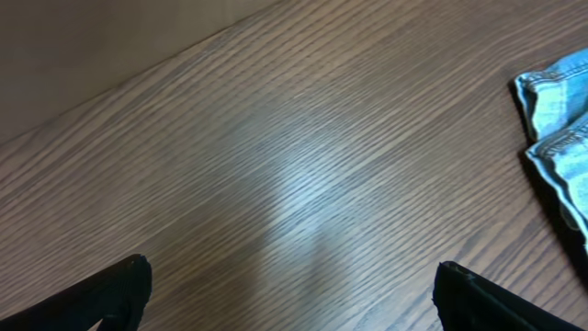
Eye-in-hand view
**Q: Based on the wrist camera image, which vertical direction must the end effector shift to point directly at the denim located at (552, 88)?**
Up

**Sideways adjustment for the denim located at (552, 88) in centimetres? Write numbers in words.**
Twenty-two centimetres right

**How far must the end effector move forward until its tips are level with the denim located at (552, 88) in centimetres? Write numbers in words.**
Eighteen centimetres

